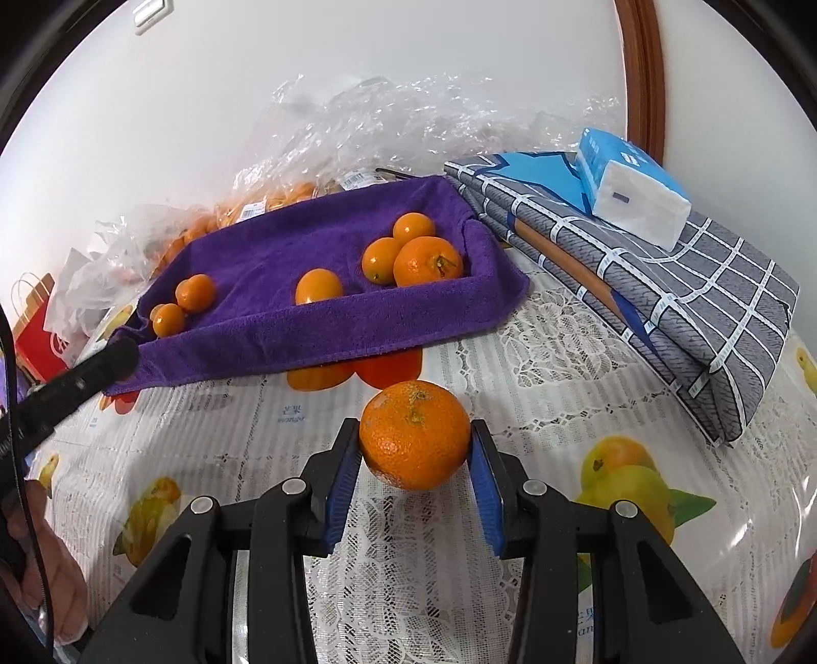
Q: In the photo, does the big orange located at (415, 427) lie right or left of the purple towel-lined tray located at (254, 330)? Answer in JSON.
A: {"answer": "right"}
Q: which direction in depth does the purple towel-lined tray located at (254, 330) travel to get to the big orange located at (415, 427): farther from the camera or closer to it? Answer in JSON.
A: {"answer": "closer"}
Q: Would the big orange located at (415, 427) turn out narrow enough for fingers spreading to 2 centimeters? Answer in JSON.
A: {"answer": false}
